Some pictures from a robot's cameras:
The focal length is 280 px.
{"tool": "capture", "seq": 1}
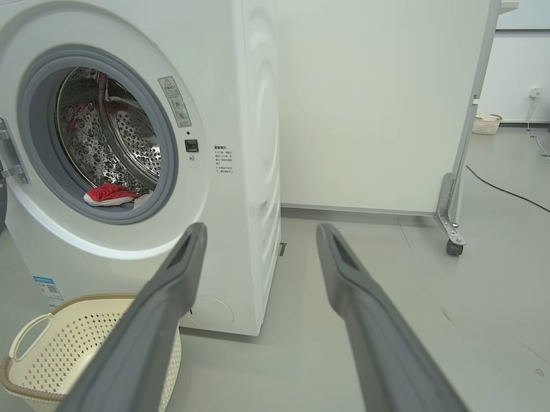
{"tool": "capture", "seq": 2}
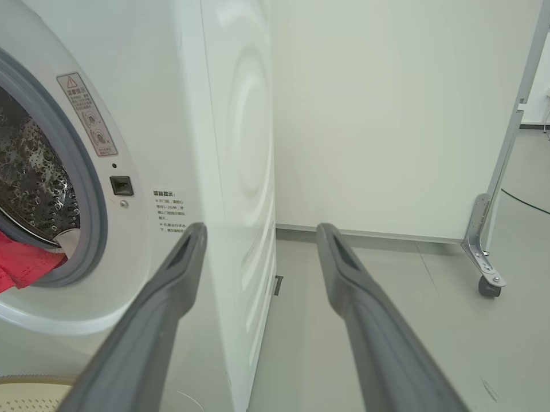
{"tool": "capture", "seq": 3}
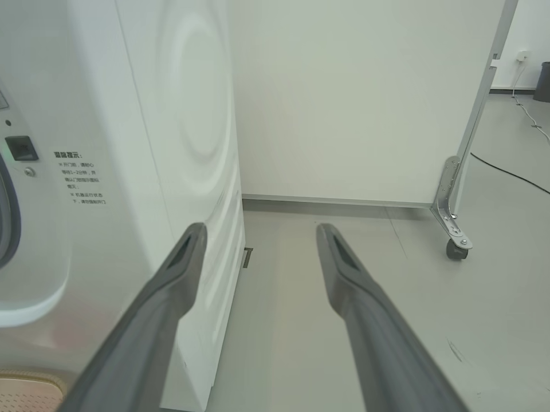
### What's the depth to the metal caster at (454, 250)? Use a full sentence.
The distance between the camera and the metal caster at (454, 250) comes out to 77.7 centimeters.

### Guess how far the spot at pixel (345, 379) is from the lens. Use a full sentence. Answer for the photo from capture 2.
Seen from the camera, the spot at pixel (345, 379) lies at a depth of 56.4 centimeters.

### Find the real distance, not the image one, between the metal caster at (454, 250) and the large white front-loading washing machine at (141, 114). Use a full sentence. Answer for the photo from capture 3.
Taking depth into account, the metal caster at (454, 250) and the large white front-loading washing machine at (141, 114) are 82.2 centimeters apart.

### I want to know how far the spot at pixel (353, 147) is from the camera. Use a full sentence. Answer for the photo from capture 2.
The picture puts the spot at pixel (353, 147) at a depth of 84.0 centimeters.

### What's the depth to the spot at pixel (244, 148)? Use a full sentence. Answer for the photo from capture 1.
Seen from the camera, the spot at pixel (244, 148) lies at a depth of 45.7 centimeters.

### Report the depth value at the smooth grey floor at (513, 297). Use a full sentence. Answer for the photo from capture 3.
The smooth grey floor at (513, 297) lies at roughly 68.3 centimeters from the camera.

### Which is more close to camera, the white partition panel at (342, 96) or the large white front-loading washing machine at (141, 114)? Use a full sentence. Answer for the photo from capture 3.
Between the white partition panel at (342, 96) and the large white front-loading washing machine at (141, 114), the one closer to the camera is the large white front-loading washing machine.

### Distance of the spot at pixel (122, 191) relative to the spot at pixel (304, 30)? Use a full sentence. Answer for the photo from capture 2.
As the crow flies, the spot at pixel (304, 30) to the spot at pixel (122, 191) is 66.6 centimeters.

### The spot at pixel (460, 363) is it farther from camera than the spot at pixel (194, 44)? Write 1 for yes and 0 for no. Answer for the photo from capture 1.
1

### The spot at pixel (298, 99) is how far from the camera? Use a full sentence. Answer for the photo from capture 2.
The estimated depth of the spot at pixel (298, 99) from the camera is 80.8 centimeters.

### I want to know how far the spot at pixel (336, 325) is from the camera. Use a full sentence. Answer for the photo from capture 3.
The depth of the spot at pixel (336, 325) is 60.8 centimeters.

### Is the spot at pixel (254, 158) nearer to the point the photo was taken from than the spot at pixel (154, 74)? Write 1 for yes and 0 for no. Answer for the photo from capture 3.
0

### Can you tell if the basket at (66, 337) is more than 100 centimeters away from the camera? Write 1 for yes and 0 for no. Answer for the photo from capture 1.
0

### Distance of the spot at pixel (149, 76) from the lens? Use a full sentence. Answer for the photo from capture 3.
The distance between the camera and the spot at pixel (149, 76) comes out to 24.8 centimeters.

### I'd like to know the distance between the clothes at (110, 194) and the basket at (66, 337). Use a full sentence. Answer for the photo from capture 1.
As the crow flies, the clothes at (110, 194) to the basket at (66, 337) is 33.3 centimeters.

